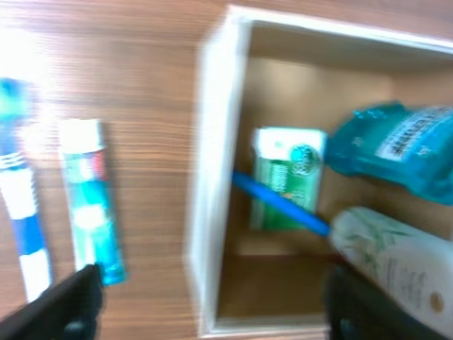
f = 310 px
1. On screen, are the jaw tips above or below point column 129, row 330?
In the picture, the jaw tips are above point column 129, row 330.
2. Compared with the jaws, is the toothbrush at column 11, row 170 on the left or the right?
Looks like left.
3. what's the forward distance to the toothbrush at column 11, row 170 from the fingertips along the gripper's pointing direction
Still 14.6 cm.
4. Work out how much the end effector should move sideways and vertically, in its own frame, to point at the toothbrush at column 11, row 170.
You'd move 16.1 cm left and 3.4 cm down.
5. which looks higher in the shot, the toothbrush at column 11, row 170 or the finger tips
In the shot, the toothbrush at column 11, row 170 appears higher than the finger tips.
